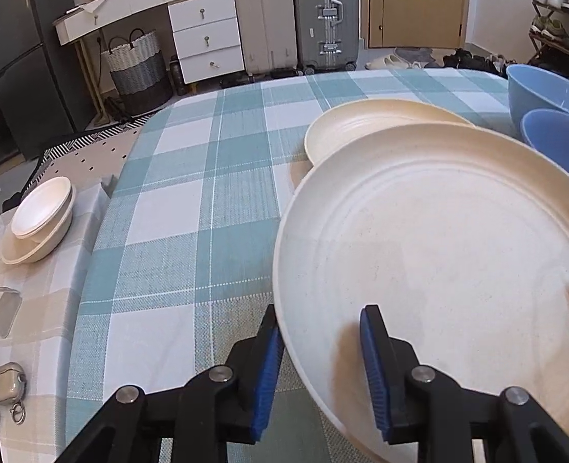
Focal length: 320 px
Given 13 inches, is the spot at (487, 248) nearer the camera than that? Yes
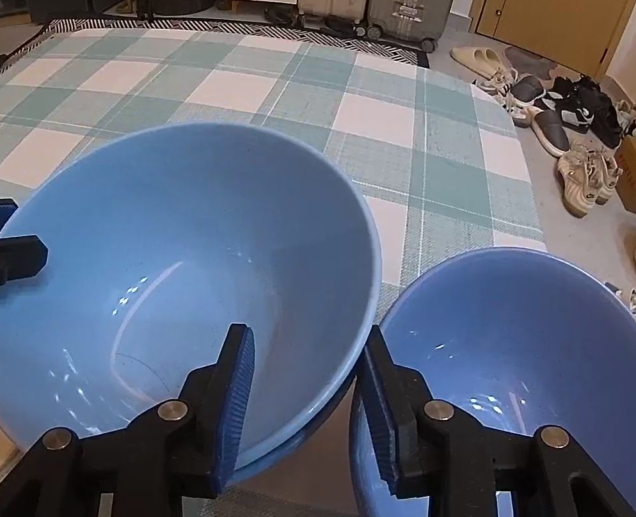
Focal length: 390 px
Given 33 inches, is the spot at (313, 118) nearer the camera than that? Yes
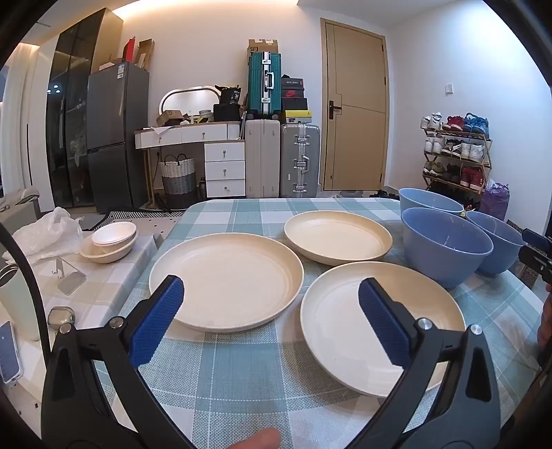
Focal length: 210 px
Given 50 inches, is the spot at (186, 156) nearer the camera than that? No
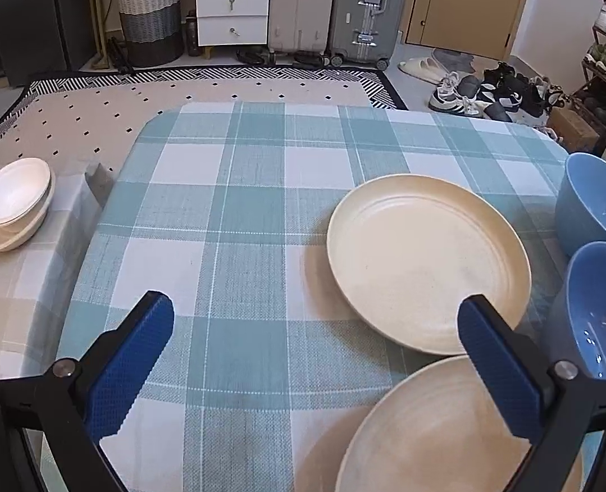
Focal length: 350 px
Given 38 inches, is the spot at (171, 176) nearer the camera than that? Yes
